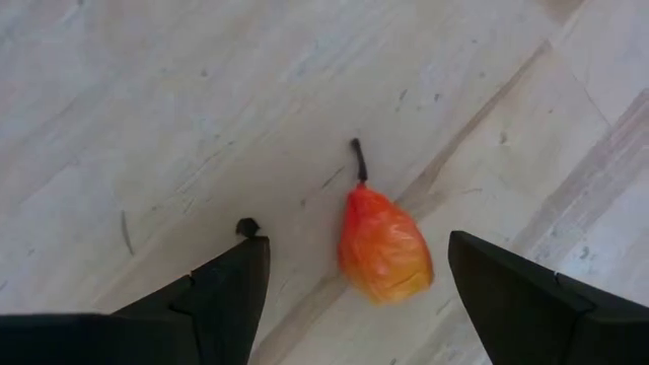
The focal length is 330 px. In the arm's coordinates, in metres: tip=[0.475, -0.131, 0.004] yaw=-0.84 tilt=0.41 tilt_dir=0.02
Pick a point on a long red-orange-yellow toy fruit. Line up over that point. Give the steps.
Long red-orange-yellow toy fruit: at (383, 254)
Going straight down, the gripper lands at: (357, 243)
Gap right in the picture ≈ 0.001 m
Gap up in the picture ≈ 0.000 m
Picture right, in the arm's axes = (cos(yaw), sin(yaw)) = (cos(-0.84), sin(-0.84)) = (0.667, -0.745)
Picture up, in the arm's axes = (-sin(yaw), cos(yaw)) = (0.745, 0.667)
Move = gap right · picture right + gap up · picture up = 0.001 · (0.667, -0.745) + 0.000 · (0.745, 0.667) = (0.001, -0.001) m
New position = tip + move = (0.475, -0.131) + (0.001, -0.001) = (0.476, -0.132) m
Length of the move = √(0.001² + (-0.001)²) = 0.001 m
Lined up to begin with (within 0.02 m)? 0.001 < 0.02, so yes
